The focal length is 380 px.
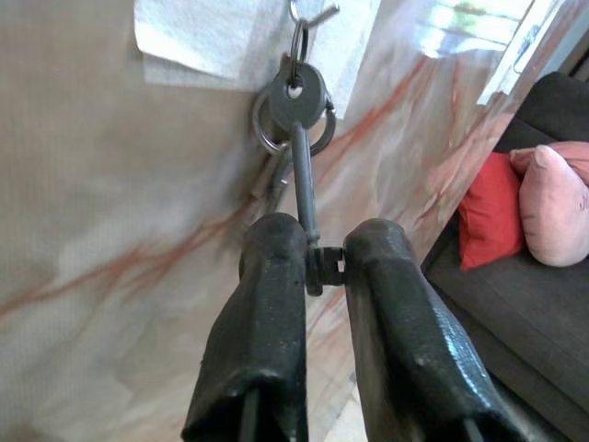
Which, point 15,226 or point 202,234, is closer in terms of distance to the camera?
point 15,226

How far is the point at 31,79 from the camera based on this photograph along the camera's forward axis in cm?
7.3

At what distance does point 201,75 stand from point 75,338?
0.093m

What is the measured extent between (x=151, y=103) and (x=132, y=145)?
12 mm

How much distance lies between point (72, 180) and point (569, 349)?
1245 mm

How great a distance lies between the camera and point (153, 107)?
0.095 metres

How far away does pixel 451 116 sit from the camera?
279 millimetres

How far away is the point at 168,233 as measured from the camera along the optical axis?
4.94 inches

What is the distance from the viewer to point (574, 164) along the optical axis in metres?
1.081

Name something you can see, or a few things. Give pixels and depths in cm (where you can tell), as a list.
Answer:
- hook [321,17]: 11.3 cm
- key ring [294,71]
- long key [301,174]: 11.6 cm

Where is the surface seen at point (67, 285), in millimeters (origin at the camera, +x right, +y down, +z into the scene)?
(-66, 18, 107)

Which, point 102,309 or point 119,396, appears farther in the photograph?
point 119,396

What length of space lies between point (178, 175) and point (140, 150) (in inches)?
0.64

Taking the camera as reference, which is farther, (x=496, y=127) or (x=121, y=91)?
(x=496, y=127)

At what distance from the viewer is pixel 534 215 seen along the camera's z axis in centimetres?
103.5

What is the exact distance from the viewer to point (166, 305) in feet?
0.480

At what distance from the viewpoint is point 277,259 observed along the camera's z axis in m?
0.081

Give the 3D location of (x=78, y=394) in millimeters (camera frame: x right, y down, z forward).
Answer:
(-80, 63, 137)
